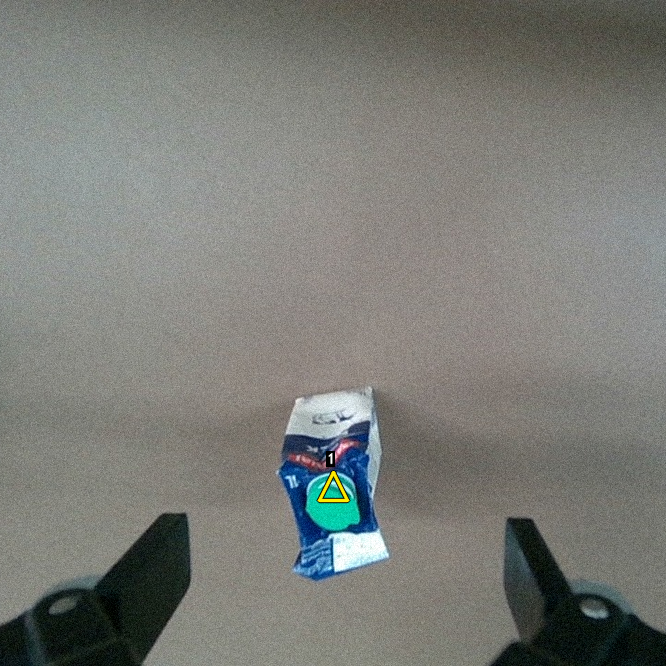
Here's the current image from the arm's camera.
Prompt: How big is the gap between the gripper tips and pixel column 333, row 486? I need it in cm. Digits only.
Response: 17.8

